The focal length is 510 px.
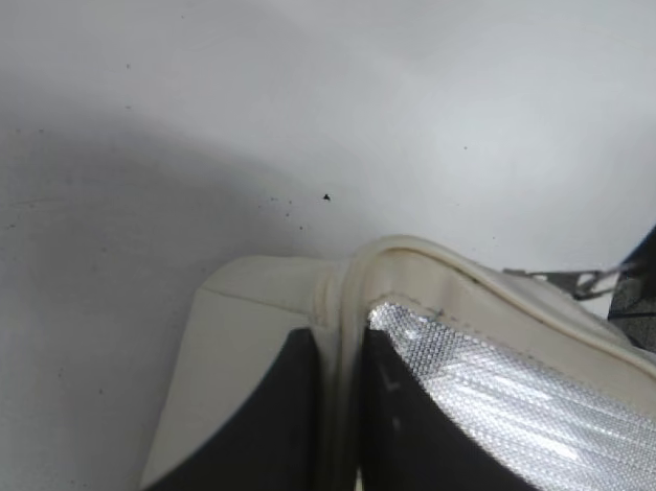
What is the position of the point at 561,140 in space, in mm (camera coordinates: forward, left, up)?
(325, -147, 66)

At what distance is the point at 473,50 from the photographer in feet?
1.012

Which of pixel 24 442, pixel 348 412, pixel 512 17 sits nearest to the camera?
pixel 348 412

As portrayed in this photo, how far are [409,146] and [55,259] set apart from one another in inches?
7.36

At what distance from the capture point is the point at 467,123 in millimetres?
303

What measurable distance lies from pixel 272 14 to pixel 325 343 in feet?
0.707

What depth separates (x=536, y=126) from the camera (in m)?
0.319

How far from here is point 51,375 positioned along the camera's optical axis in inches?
8.78

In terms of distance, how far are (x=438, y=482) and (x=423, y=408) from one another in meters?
0.020

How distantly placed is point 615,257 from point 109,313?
0.299 meters

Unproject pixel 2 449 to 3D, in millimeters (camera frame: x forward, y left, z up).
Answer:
(215, 134, -84)

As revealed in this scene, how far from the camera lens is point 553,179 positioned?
32.1 cm

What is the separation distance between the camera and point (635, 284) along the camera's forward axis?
33.4cm

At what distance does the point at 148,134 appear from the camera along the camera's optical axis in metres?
0.244

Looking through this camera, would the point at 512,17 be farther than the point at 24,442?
Yes

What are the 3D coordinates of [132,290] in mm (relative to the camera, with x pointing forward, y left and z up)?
(236, 89, -21)

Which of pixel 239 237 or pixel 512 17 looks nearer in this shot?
pixel 239 237

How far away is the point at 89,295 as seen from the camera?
23.0cm

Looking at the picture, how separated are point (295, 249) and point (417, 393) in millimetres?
177

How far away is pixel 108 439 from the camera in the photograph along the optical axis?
0.228m

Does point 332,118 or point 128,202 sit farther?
point 332,118

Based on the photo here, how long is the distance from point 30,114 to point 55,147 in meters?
0.018

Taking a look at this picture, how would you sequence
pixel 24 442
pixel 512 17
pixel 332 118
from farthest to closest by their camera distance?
pixel 512 17, pixel 332 118, pixel 24 442
